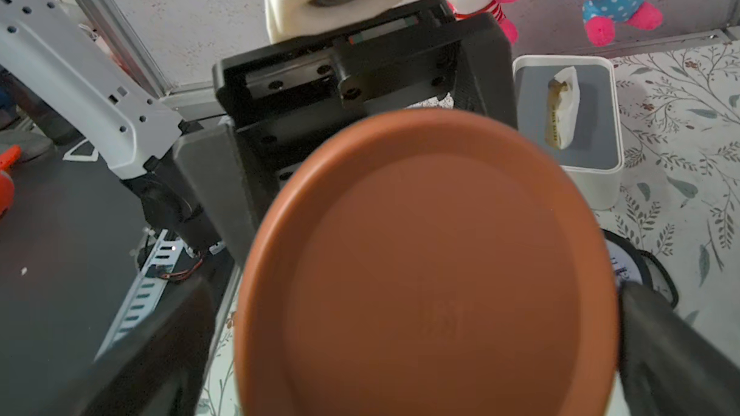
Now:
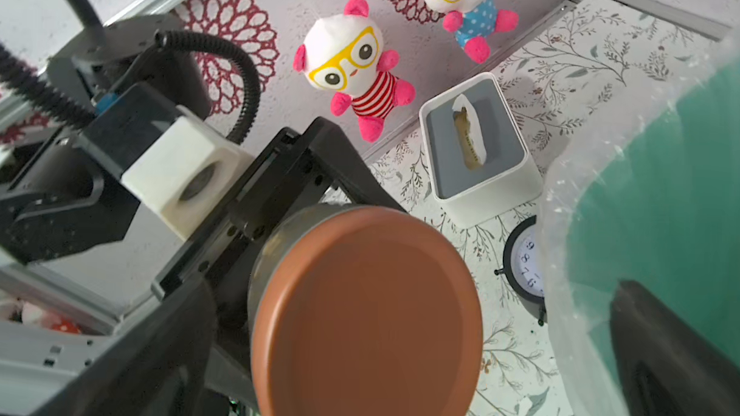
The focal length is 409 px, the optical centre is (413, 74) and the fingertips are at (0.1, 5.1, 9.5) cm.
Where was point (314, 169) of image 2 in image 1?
[443, 68]
